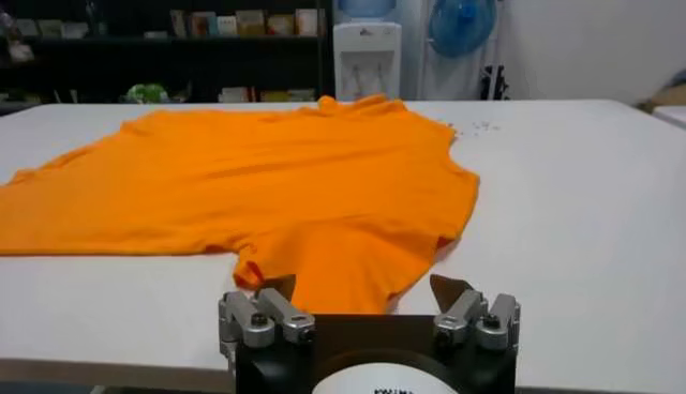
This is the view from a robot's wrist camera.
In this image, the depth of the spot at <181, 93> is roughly 198.3 centimeters.
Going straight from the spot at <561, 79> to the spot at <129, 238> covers 211.9 centimeters.
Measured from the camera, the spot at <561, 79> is 183.9 centimeters away.
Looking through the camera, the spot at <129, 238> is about 31.5 centimeters away.
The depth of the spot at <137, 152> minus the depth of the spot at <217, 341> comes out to 28.4 centimeters.
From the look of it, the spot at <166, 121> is 61.8 centimeters from the camera.
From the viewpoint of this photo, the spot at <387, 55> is 153.8 centimeters away.
